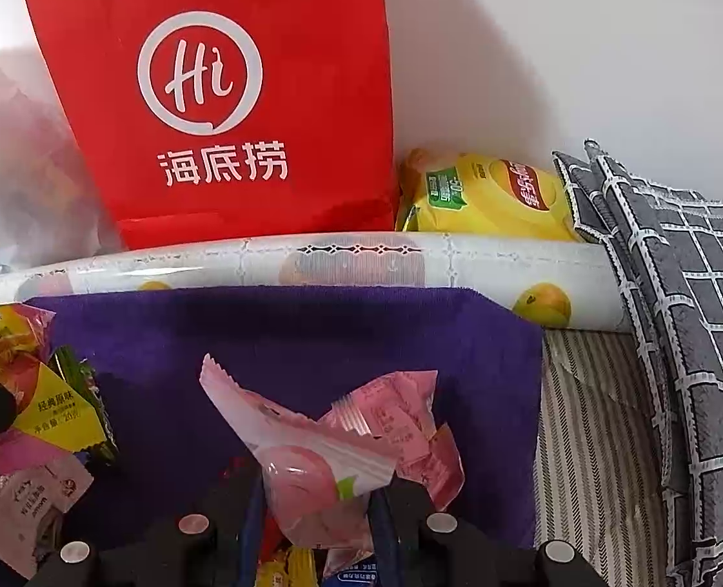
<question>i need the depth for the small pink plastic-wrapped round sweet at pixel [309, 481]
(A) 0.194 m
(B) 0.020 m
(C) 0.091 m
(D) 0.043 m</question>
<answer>(C)</answer>
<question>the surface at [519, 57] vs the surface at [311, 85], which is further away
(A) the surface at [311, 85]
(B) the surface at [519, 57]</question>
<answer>(B)</answer>
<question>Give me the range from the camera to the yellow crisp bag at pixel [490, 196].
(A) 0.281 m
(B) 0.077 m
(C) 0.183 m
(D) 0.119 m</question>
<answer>(A)</answer>
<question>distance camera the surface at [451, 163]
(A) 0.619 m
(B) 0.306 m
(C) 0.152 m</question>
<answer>(B)</answer>
